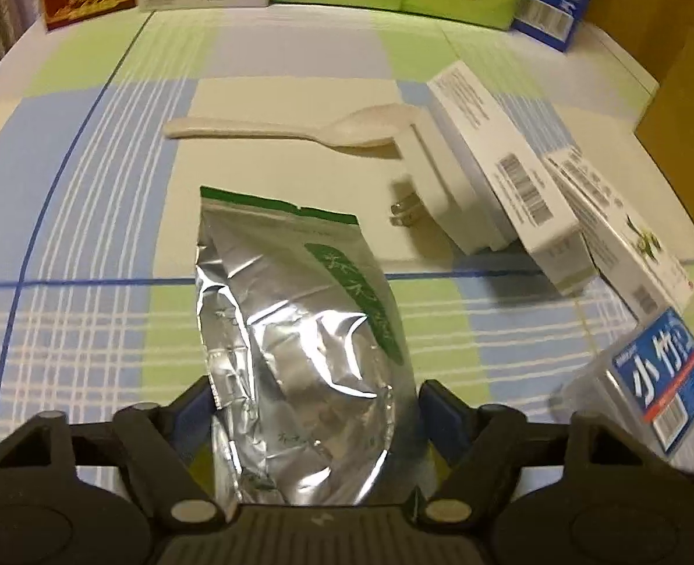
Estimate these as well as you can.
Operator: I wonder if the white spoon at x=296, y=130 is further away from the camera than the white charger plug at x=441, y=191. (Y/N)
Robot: Y
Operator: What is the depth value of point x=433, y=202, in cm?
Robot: approximately 17.5 cm
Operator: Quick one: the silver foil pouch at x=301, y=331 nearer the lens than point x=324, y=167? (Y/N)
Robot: Y
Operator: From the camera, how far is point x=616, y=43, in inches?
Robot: approximately 20.0 in
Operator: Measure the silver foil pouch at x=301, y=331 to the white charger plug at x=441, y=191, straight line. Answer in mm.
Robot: approximately 85 mm
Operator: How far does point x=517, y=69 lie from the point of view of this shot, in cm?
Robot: approximately 35.6 cm
